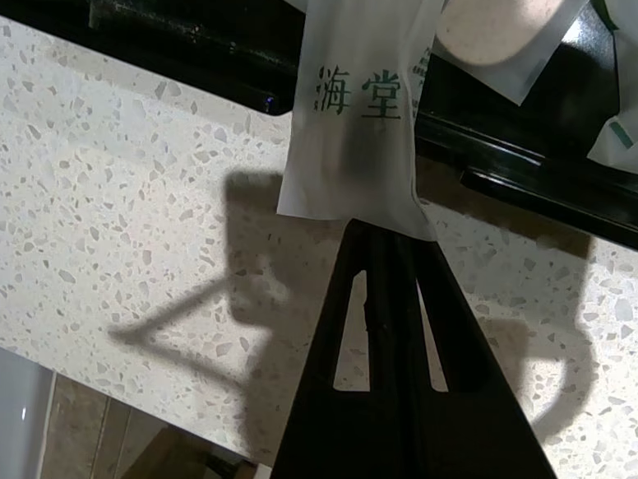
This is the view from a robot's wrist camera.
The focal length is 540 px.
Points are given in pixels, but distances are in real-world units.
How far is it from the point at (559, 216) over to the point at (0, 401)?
approx 61.3 cm
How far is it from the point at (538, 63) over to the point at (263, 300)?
approx 11.5 cm
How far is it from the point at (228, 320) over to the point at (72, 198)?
approx 7.1 cm
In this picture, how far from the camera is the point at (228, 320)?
Roughly 19.6 cm.
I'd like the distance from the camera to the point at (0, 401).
56.2 cm from the camera.
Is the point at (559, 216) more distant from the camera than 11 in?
no
